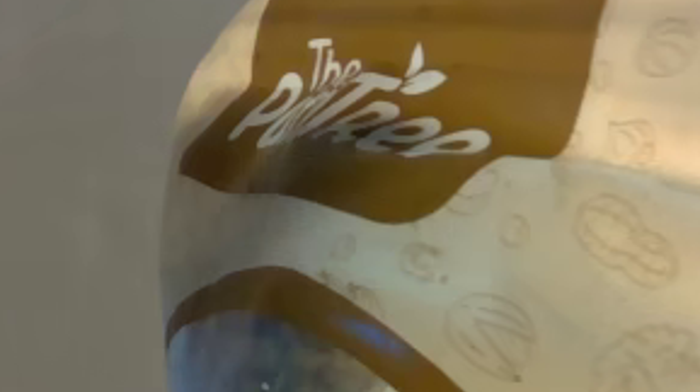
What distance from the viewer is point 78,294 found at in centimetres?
29.3

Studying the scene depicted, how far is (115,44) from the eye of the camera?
34.7 centimetres

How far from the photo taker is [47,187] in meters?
0.313

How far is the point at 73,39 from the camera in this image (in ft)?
1.137

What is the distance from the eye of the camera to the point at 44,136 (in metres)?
0.323

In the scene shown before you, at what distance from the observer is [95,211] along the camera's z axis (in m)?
0.310

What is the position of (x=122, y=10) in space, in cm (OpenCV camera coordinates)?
(-10.3, -8.3, 35.6)

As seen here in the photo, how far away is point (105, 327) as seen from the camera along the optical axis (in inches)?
11.35

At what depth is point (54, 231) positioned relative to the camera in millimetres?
305

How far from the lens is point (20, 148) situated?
320mm

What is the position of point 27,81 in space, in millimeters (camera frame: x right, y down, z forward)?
(-140, -50, 335)
